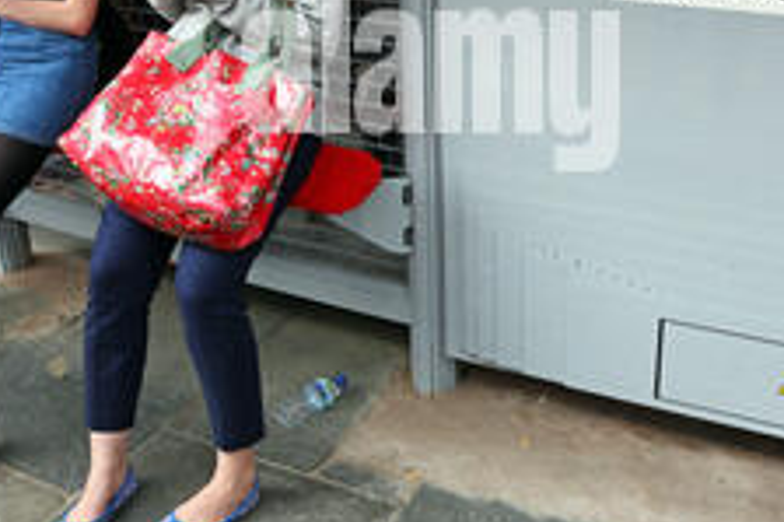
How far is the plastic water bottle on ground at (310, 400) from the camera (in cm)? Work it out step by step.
Opposite edges: (279, 414), (350, 383)
True size ≈ 21.0 cm
Size in pixels = √((350 − 279)² + (414 − 383)²) = 77 px
Focal length ≈ 1080 px
Depth = focal length × true size / size in pixels = 1080 × 21.0 / 77 = 294.5 cm
